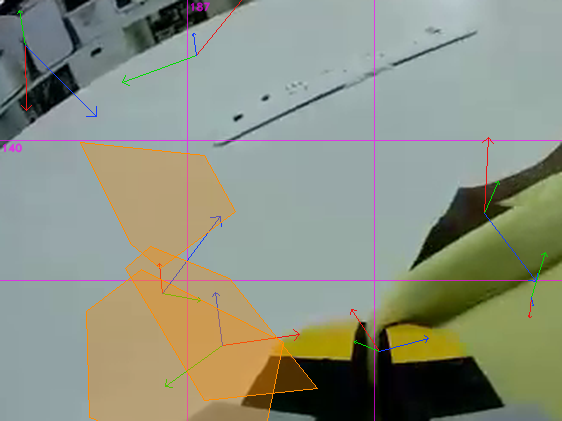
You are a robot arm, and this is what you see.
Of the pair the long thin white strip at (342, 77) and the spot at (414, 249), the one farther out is the long thin white strip at (342, 77).
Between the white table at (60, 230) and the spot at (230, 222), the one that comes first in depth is the spot at (230, 222).
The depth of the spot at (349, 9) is 476 millimetres.
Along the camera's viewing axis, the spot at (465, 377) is 72 millimetres out.
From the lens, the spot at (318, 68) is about 347 millimetres away.
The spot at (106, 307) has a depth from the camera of 217 millimetres.
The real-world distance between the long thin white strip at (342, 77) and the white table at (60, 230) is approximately 314 millimetres.
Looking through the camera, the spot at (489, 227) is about 130 millimetres away.
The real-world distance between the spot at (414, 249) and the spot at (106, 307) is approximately 196 millimetres.
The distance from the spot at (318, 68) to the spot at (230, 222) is 202 millimetres.
